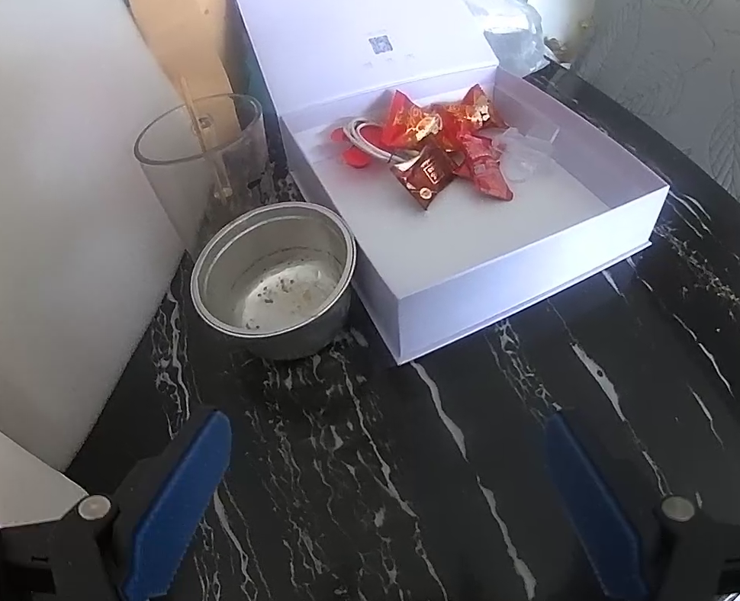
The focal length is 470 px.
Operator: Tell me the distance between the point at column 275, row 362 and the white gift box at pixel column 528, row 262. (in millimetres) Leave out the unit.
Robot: 163
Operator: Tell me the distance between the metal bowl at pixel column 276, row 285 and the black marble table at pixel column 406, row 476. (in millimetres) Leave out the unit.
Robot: 156
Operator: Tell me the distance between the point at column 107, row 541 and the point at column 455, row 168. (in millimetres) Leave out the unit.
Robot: 362
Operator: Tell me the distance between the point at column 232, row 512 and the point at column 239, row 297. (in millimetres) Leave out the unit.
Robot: 139
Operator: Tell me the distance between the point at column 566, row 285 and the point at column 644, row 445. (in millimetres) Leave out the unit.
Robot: 122
